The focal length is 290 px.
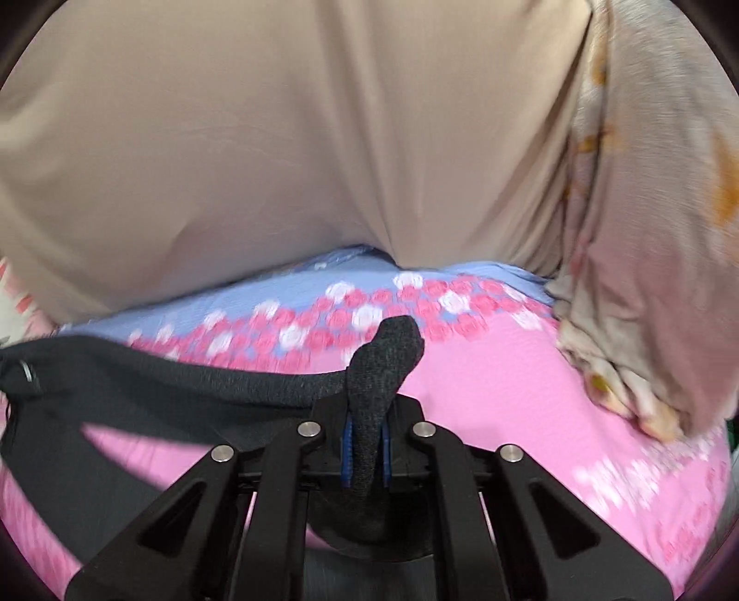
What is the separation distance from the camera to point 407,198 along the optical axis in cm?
32.5

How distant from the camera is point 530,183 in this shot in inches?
11.98

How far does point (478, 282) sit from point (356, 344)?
18.2cm

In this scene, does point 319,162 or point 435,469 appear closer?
point 435,469

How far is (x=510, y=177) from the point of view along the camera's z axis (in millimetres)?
303

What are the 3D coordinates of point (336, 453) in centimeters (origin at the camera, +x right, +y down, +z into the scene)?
(-0.9, 4.5, 7.5)

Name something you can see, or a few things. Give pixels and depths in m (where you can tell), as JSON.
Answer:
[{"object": "sheet", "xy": [508, 384], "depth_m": 0.237}, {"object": "floral blanket", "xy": [647, 278]}, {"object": "pants", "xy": [393, 342]}]

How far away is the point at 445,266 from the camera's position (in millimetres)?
394

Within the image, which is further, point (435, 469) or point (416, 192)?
point (416, 192)

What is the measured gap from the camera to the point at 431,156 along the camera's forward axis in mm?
288

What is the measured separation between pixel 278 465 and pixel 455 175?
1.094ft

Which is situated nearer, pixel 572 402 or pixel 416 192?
pixel 572 402

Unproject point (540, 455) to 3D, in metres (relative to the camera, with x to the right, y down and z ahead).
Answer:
(0.140, 0.126, 0.175)

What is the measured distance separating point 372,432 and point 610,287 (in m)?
0.321

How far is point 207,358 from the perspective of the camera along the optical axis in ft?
1.076

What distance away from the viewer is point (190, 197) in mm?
290

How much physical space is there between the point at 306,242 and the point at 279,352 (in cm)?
17.8

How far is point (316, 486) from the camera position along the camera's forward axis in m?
0.069
